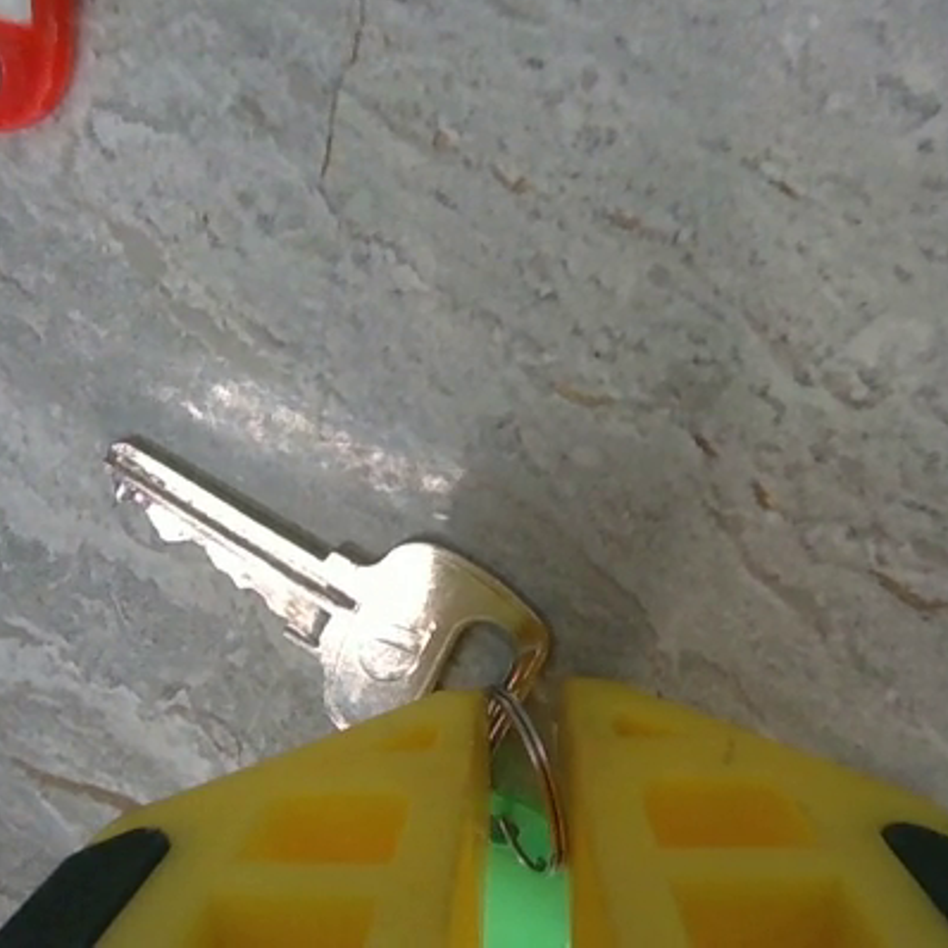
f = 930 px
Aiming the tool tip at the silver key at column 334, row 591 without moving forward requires 20 mm to the left and 9 mm up.
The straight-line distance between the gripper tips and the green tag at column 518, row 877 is 19 mm.
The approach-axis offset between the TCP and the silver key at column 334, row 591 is 11 mm.
